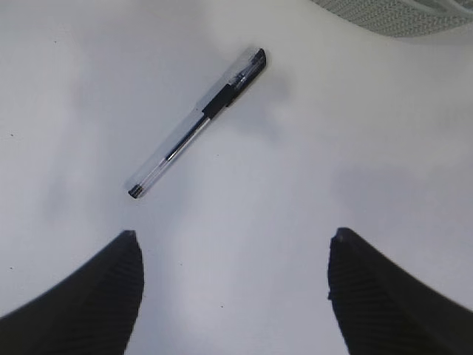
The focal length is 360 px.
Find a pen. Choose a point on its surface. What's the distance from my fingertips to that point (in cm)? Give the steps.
Where the fingertips would meet: pixel (234, 240), depth ≈ 12.1 cm
Pen: pixel (247, 68), depth ≈ 28.2 cm
Ahead = object depth - fingertip depth = 28.2 - 12.1 = 16.1 cm
Right of the fingertips ≈ 0.8 cm
Down from the fingertips ≈ -10.0 cm
Distance = sqrt(ahead^2 + right^2 + down^2) = sqrt(16.1^2 + 0.8^2 + (-10.0)^2) = 19.0 cm
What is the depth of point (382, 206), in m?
0.305
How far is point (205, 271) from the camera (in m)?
0.286
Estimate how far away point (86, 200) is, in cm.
27.3
